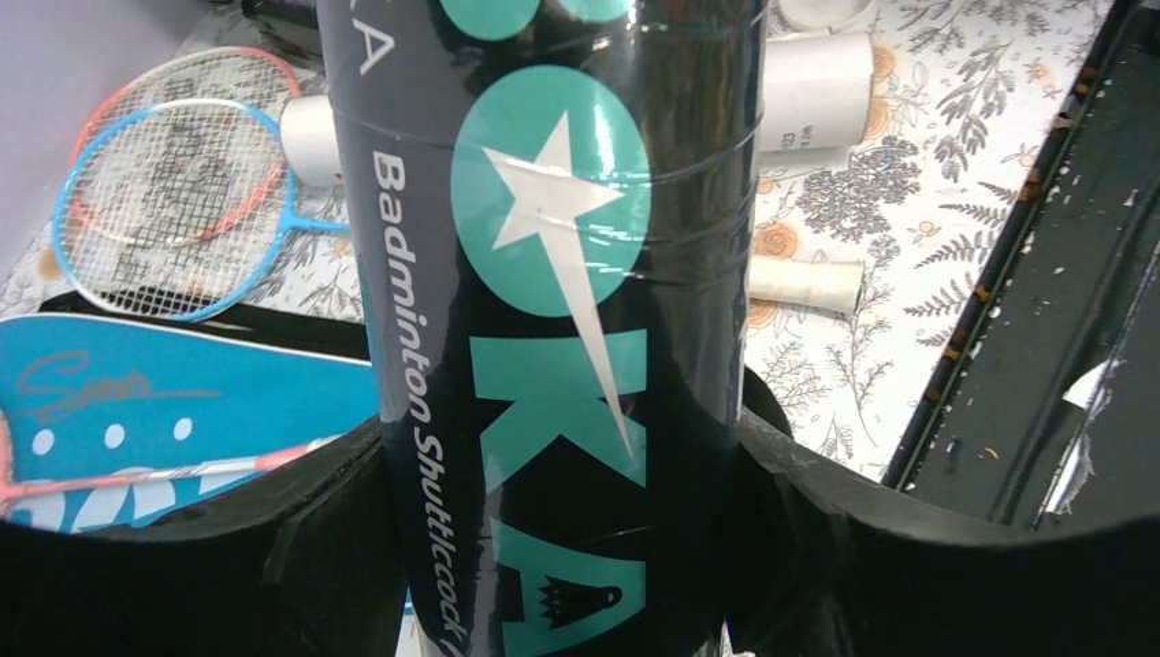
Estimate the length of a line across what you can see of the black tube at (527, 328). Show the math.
Actual size ≈ 5.5 cm
Opposite edges: (368, 328), (743, 328)
Size in pixels = 743 − 368 = 375 px
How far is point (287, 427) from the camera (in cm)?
40.6
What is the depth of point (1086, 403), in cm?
31.4
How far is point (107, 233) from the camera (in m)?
0.51
